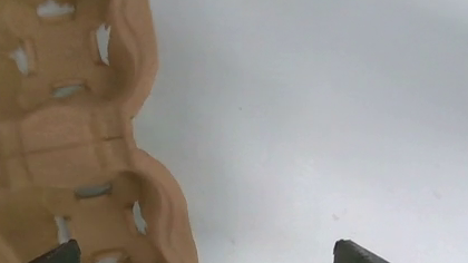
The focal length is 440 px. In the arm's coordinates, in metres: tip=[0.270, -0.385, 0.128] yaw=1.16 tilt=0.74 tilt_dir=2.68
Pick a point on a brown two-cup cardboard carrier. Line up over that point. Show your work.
Brown two-cup cardboard carrier: pixel (17, 6)
Spot straight below the gripper: (198, 202)
Offset right in the picture ~ -0.095 m
Offset up in the picture ~ 0.109 m
Picture right, in the arm's axes = (cos(yaw), sin(yaw)) = (cos(1.16), sin(1.16)) = (0.399, 0.917)
Picture up, in the arm's axes = (-sin(yaw), cos(yaw)) = (-0.917, 0.399)
Move = offset right * picture right + offset up * picture up = -0.095 * (0.399, 0.917) + 0.109 * (-0.917, 0.399) = (-0.138, -0.044) m
Goal = tip + move = (0.270, -0.385) + (-0.138, -0.044) = (0.132, -0.429) m
Distance to move = sqrt((-0.138)**2 + (-0.044)**2) = 0.145 m
Already lined up (within 0.02 m)? 0.145 >= 0.02, so no
